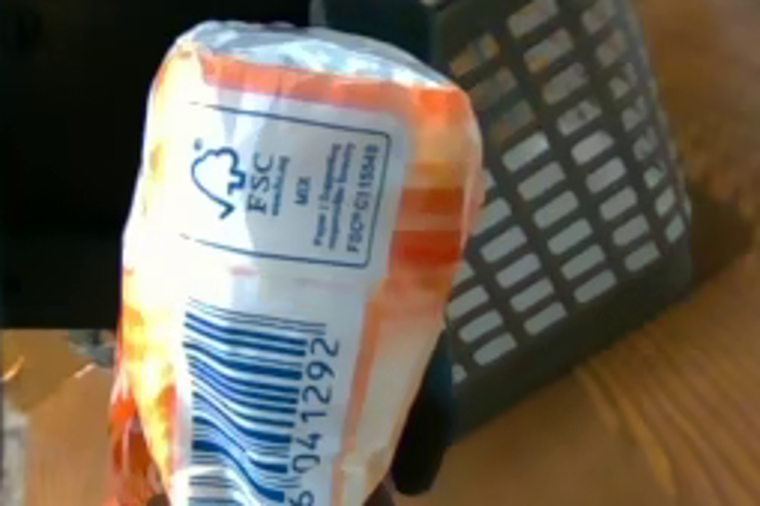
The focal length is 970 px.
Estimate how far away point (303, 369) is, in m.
0.075
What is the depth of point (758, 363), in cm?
55.1
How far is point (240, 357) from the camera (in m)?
0.075
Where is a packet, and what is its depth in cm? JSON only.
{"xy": [303, 214], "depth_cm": 7.2}
